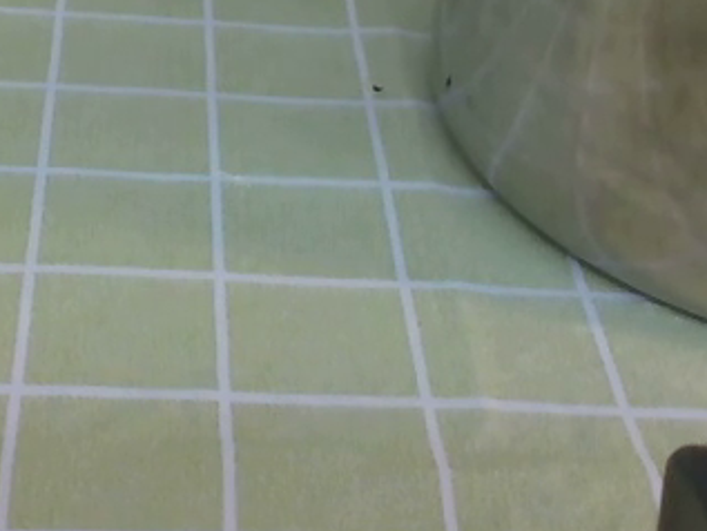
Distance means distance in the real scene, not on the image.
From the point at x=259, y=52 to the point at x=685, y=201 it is 17.3 centimetres.
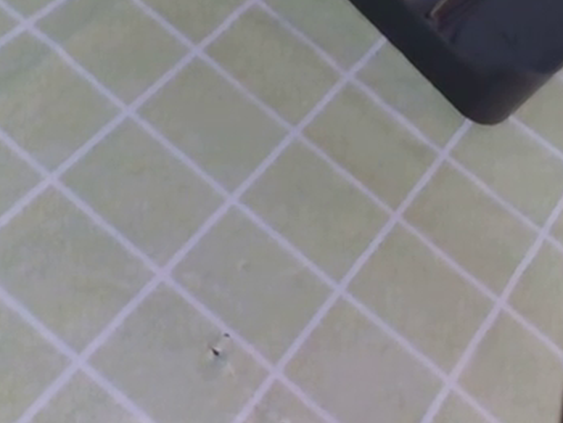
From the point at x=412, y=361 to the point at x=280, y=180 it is 7.7 centimetres.
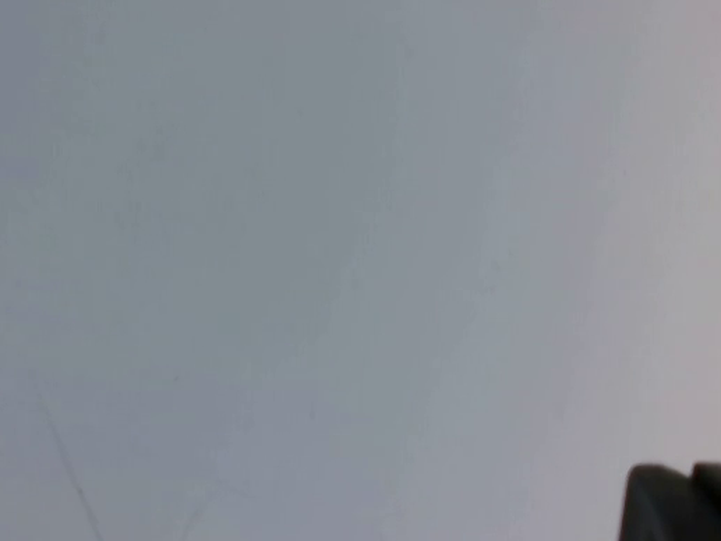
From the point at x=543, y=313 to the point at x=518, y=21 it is 19.4 centimetres.
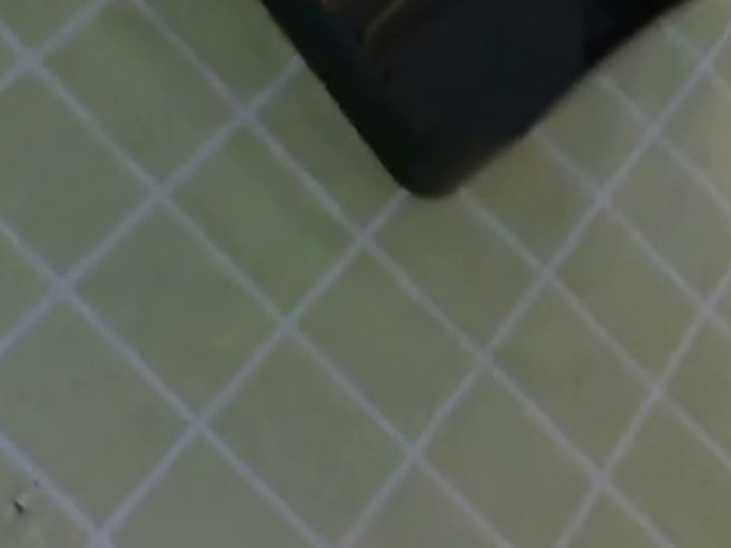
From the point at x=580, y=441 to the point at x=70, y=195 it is 16.5 centimetres.
